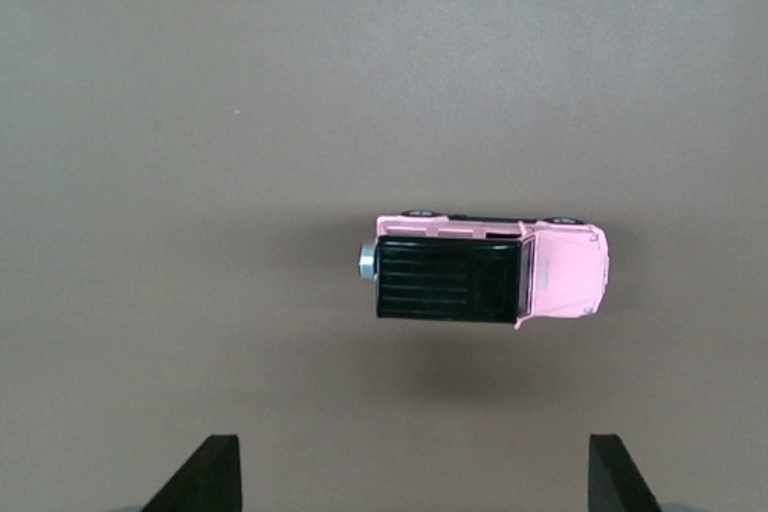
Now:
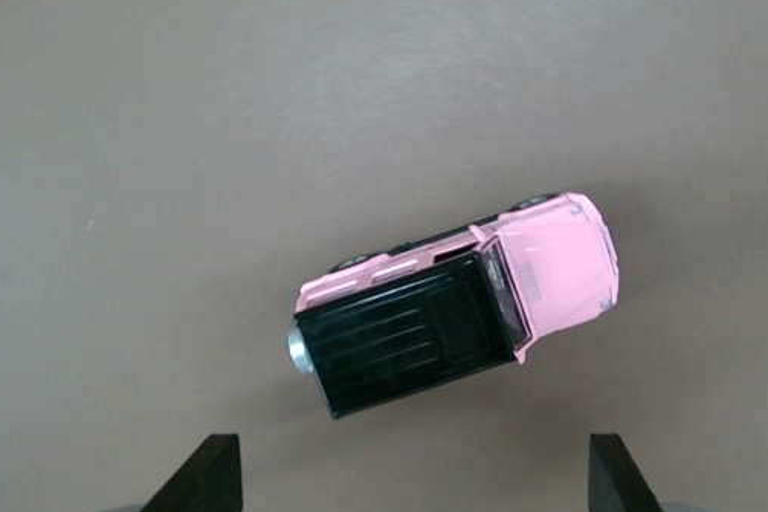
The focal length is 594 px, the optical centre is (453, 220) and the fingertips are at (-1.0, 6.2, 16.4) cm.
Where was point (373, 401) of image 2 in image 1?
[409, 315]
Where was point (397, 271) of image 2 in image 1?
[458, 233]
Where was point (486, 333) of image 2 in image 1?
[504, 298]
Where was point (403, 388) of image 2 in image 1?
[433, 315]
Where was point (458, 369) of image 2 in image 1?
[475, 315]
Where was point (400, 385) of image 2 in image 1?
[432, 312]
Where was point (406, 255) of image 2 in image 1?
[464, 223]
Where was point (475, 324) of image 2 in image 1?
[500, 289]
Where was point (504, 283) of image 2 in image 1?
[527, 269]
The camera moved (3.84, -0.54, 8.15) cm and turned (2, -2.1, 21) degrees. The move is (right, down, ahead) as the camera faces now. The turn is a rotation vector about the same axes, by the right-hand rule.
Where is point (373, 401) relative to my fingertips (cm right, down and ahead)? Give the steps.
In image 1: (409, 315)
Lens distortion: small
Without the rotation = (409, 315) rotated by (-2, 2.1, -21) degrees = (471, 341)
Disparity in x = 471 − 373 = 98 px
Pixels from centre = 471 − 453 = 18 px
Depth = (focal length × move right − pixels from centre × move ahead) ÷ disparity = (594 × 3.84 − 18 × 8.15) ÷ 98 = (2280.96 − 146.7) ÷ 98 = 2134.26 ÷ 98 = 21.8 cm
Right of the camera = (x − centre x) × depth ÷ focal length = (373 − 453) × 21.8 ÷ 594 = -2.9 cm
Down from the camera = (y − centre y) × depth ÷ focal length = (401 − 220) × 21.8 ÷ 594 = 6.6 cm
Offset = (right, down, depth) − fingertips = (-2.9, 6.6, 21.8) − (-1.0, 6.2, 16.4) = (-1.9, 0.4, 5.4) cm
Between the fingers? no
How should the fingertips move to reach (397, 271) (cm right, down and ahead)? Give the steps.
In image 1: (458, 233)
Lens distortion: small
Without the rotation = (458, 233) rotated by (-2, 2.1, -21) degrees = (487, 247)
Disparity in x = 487 − 397 = 90 px
Pixels from centre = 487 − 453 = 34 px
Depth = (focal length × move right − pixels from centre × move ahead) ÷ disparity = (594 × 3.84 − 34 × 8.15) ÷ 90 = (2280.96 − 277.1) ÷ 90 = 2003.86 ÷ 90 = 22.3 cm
Right of the camera = (x − centre x) × depth ÷ focal length = (397 − 453) × 22.3 ÷ 594 = -2.1 cm
Down from the camera = (y − centre y) × depth ÷ focal length = (271 − 220) × 22.3 ÷ 594 = 1.9 cm
Offset = (right, down, depth) − fingertips = (-2.1, 1.9, 22.3) − (-1.0, 6.2, 16.4) = (-1.1, -4.3, 5.9) cm
Between the fingers? no
